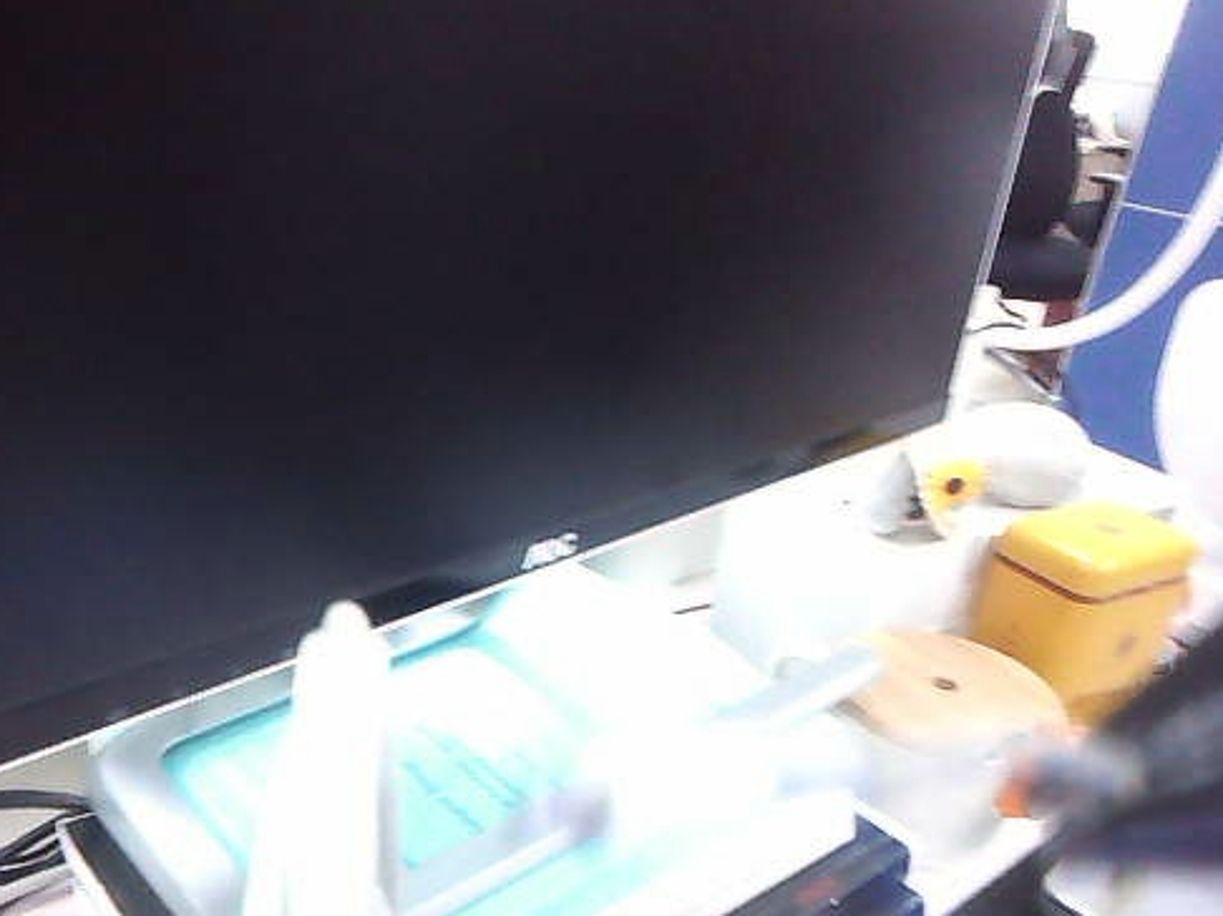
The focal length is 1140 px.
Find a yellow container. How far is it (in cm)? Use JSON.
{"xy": [1085, 587], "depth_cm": 54.1}
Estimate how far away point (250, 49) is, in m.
0.253
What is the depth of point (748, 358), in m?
0.424
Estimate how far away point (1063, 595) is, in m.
0.551
